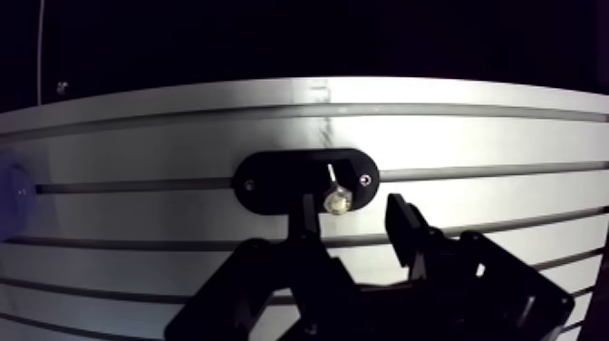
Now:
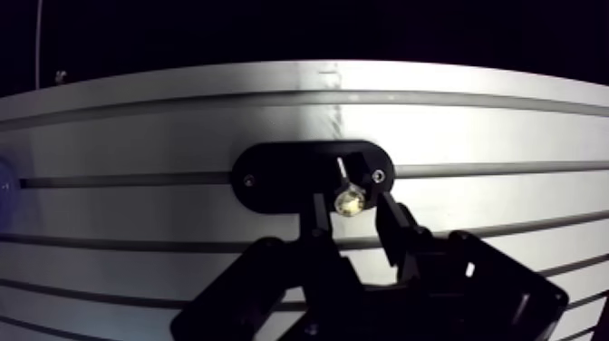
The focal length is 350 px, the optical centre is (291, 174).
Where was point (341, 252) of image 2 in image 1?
[330, 251]
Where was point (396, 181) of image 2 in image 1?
[381, 185]
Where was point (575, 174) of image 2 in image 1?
[555, 176]
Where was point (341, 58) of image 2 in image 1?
[333, 74]
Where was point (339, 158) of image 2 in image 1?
[329, 164]
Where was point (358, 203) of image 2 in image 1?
[345, 203]
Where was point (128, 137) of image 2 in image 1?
[137, 147]
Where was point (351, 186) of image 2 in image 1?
[338, 188]
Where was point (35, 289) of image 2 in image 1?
[49, 289]
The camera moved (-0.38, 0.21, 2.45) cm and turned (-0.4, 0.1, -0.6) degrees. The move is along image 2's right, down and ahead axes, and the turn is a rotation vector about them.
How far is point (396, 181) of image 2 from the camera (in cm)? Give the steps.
Match in image 1: (381, 185)
Lens distortion: small
Without the rotation = (381, 185) rotated by (0.4, -0.1, 0.6) degrees = (380, 183)
Parallax in x = 380 - 396 = -16 px
Pixels from centre = 380 - 291 = 89 px
Depth = (focal length × move right - pixels from centre × move ahead) / parallax = (350 × (-0.38) - 89 × 2.45) / (-16) = (-133 - 218.05) / (-16) = -351.05 / (-16) = 21.9 cm
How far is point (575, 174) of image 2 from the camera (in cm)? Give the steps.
Match in image 1: (555, 176)
Lens distortion: too large to triangulate
Estimated depth ≈ 22.9 cm
